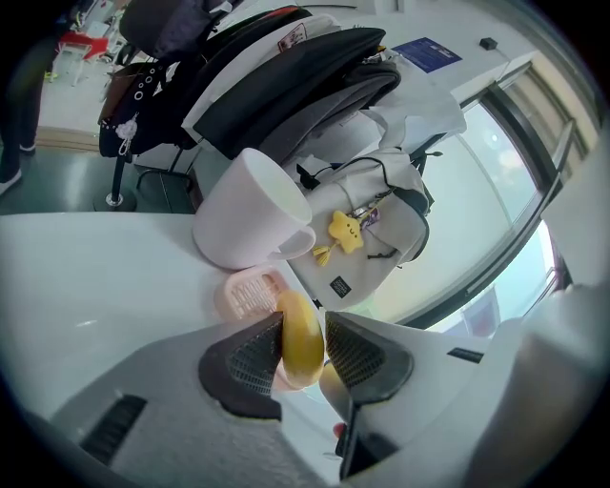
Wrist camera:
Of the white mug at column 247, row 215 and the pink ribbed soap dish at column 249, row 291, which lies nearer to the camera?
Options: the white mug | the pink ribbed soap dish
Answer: the white mug
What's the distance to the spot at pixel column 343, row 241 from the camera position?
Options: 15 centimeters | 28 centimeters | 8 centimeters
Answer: 28 centimeters
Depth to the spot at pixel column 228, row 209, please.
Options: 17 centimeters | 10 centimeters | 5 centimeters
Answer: 10 centimeters
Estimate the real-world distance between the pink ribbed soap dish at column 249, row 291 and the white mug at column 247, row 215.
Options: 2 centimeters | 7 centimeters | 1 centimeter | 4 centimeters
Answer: 7 centimeters
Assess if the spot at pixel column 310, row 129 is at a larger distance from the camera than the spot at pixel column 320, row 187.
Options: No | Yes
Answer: Yes
